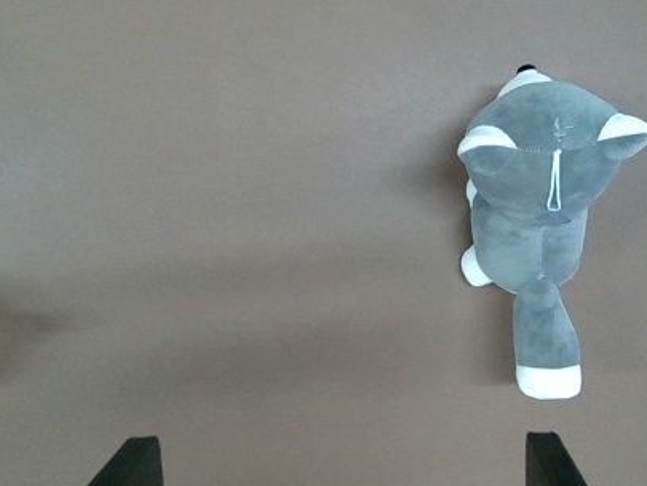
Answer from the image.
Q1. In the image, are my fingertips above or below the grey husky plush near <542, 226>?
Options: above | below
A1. below

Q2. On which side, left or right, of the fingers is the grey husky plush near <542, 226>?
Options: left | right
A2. right

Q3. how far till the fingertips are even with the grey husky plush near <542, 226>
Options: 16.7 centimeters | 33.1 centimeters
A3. 33.1 centimeters

